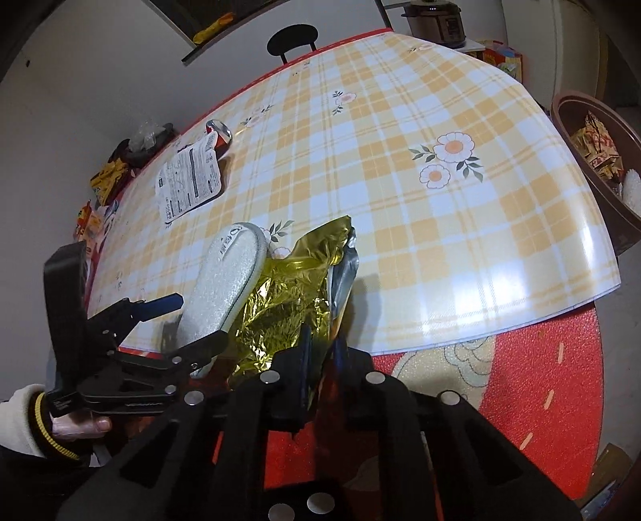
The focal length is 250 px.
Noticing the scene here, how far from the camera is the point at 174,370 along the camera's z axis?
128 millimetres

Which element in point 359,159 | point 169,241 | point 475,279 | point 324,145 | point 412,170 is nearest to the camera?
point 475,279

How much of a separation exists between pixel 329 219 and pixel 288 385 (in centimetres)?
15.9

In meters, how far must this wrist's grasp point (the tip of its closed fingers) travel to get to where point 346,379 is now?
0.050

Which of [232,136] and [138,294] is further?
[232,136]

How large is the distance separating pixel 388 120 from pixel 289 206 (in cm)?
14.4

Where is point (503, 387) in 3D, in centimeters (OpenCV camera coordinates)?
(11.4, 7.5, 10.7)

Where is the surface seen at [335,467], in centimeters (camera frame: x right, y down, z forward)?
(1.1, 14.4, 13.4)

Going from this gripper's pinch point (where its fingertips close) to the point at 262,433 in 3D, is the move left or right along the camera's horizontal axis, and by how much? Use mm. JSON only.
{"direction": "left", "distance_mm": 17}

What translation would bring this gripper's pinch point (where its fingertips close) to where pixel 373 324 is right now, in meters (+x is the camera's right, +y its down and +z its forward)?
(0.036, 0.003, 0.034)

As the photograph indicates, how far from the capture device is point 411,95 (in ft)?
0.734

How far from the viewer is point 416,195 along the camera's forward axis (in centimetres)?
18.2

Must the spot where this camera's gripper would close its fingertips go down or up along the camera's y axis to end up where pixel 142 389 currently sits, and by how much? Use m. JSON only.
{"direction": "down", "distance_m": 0.041}

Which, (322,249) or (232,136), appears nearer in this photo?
(322,249)

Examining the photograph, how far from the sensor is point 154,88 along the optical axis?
88.8 cm

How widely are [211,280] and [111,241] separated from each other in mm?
676

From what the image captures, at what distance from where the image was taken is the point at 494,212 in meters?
0.143

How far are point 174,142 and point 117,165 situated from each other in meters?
0.756

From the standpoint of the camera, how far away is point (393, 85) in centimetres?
24.6

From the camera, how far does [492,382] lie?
11.3cm

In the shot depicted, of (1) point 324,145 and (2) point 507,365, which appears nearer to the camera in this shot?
(2) point 507,365

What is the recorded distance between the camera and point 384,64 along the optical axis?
0.905 feet

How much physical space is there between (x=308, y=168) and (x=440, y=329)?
20.2 centimetres

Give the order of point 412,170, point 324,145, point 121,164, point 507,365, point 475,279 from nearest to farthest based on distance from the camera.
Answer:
point 507,365, point 475,279, point 412,170, point 324,145, point 121,164

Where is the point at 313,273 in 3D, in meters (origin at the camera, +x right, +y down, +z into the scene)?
(-0.003, 0.004, 0.140)

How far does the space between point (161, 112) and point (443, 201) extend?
1.619 m

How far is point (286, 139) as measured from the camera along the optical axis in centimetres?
29.3
